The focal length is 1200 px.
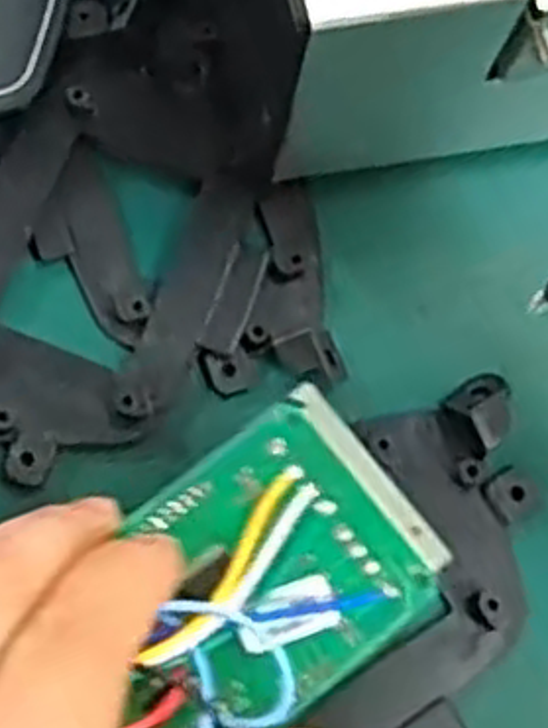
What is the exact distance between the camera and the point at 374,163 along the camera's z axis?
12.08 inches

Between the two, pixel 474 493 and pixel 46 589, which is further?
pixel 474 493

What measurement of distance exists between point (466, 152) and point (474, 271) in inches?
1.19

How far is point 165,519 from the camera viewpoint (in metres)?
0.255

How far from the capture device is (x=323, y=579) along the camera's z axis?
0.840 ft

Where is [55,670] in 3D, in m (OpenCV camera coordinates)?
(-0.037, 0.051, 0.206)

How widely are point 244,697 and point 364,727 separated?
0.037 metres

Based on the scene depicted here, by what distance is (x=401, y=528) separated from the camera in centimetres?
26.1

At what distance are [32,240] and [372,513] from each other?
0.343 ft

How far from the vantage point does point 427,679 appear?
27.8cm

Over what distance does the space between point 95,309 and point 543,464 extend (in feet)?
0.363

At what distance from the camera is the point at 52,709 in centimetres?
20.2

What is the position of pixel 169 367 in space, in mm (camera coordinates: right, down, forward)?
(-25, 1, 288)

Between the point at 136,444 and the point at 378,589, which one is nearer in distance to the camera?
the point at 378,589

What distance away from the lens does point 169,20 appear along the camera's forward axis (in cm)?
30.5

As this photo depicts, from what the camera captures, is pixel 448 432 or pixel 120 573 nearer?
pixel 120 573

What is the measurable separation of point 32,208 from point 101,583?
109 millimetres

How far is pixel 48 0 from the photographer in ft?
0.976

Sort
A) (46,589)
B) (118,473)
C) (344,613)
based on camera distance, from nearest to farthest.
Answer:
(46,589) < (344,613) < (118,473)

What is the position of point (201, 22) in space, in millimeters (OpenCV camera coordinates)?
(-19, -90, 309)

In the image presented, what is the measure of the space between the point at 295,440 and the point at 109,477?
1.88 inches

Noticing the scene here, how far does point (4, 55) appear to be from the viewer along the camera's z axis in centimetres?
29.1

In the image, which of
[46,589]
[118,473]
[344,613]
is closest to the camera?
[46,589]
